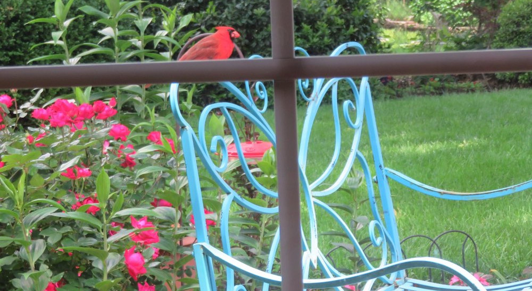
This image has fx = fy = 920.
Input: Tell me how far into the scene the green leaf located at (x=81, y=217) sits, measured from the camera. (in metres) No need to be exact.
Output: 2.3
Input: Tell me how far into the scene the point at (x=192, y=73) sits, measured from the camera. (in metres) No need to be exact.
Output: 1.4
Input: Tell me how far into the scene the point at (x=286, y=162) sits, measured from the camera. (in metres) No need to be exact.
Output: 1.4
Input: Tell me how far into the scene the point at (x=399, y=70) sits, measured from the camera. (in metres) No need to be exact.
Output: 1.4
